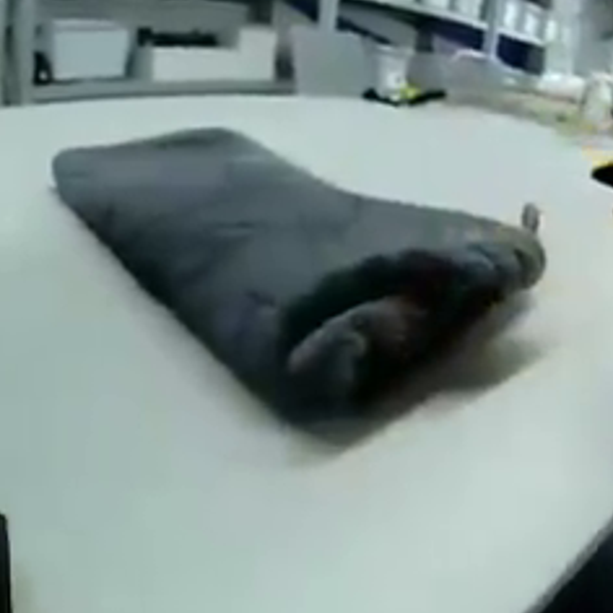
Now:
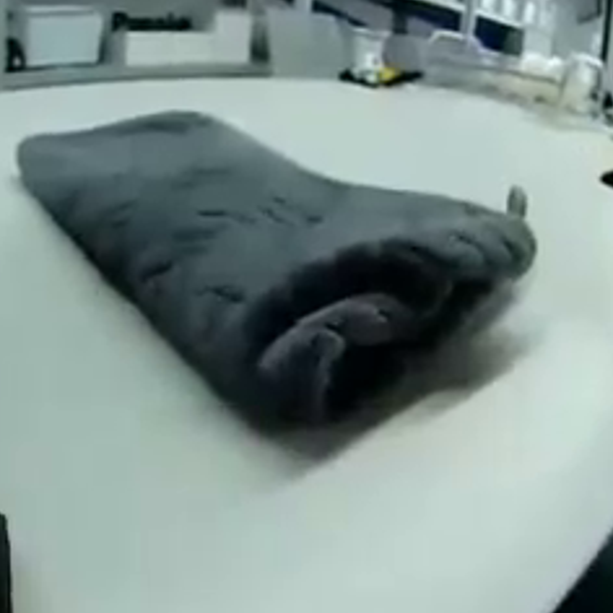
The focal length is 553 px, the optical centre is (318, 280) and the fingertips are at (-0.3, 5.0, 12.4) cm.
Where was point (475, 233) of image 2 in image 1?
[489, 245]
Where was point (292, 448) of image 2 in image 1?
[310, 444]
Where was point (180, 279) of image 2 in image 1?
[213, 284]
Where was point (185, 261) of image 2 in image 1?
[217, 268]
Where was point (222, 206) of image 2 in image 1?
[250, 218]
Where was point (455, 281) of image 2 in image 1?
[469, 289]
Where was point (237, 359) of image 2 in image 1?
[266, 359]
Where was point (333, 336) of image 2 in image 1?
[355, 336]
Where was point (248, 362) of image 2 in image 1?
[275, 362]
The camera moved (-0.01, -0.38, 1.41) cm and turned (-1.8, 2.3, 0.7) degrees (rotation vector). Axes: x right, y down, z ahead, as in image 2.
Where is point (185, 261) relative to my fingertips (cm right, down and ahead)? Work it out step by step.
Match in image 1: (217, 268)
Lens distortion: small
Corrected for the turn = (217, 268) rotated by (1.8, -2.3, -0.7) degrees = (193, 252)
Disparity in y = 252 - 261 = -9 px, too small to triangulate
Depth by eye: about 20.8 cm
Right of the camera = (x - centre x) * depth / focal length = (185 - 318) * 20.8 / 553 = -5.0 cm
Down from the camera = (y - centre y) * depth / focal length = (261 - 280) * 20.8 / 553 = -0.7 cm
Offset = (right, down, depth) - fingertips = (-5.0, -0.7, 20.8) - (-0.3, 5.0, 12.4) = (-4.7, -5.7, 8.4) cm
If I closed now, would that point be between the fingertips? no
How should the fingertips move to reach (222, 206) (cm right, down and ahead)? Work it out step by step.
Match in image 1: (250, 218)
Lens distortion: small
Corrected for the turn = (250, 218) rotated by (1.8, -2.3, -0.7) degrees = (226, 201)
Disparity in y = 201 - 206 = -5 px, too small to triangulate
Depth by eye: about 24.5 cm
Right of the camera = (x - centre x) * depth / focal length = (222 - 318) * 24.5 / 553 = -4.3 cm
Down from the camera = (y - centre y) * depth / focal length = (206 - 280) * 24.5 / 553 = -3.3 cm
Offset = (right, down, depth) - fingertips = (-4.3, -3.3, 24.5) - (-0.3, 5.0, 12.4) = (-4.0, -8.3, 12.1) cm
If I closed now, would that point be between the fingertips? no
